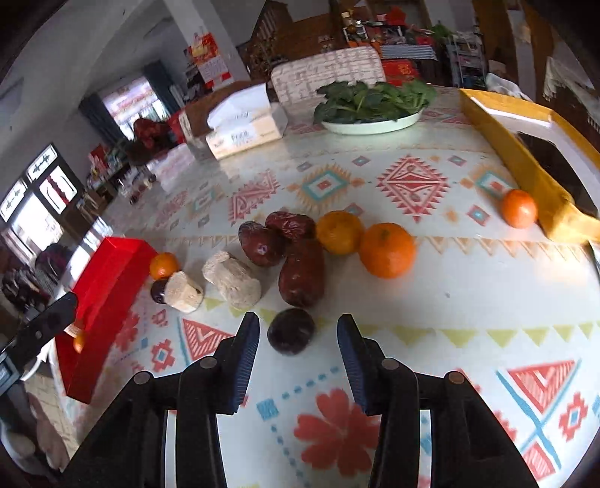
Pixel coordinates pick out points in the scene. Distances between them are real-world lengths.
- How far is pixel (313, 131) located from pixel (161, 267)? Roughly is fine. Spell it out.
- Thirty-one centimetres
- How far apart, point to point, are pixel (143, 133) and pixel (423, 284)? Roughly is fine. Spell it out.
- Three hundred ninety-six centimetres
- Pixel (143, 133) closer than 100 centimetres to the lens? (Y/N)
- N
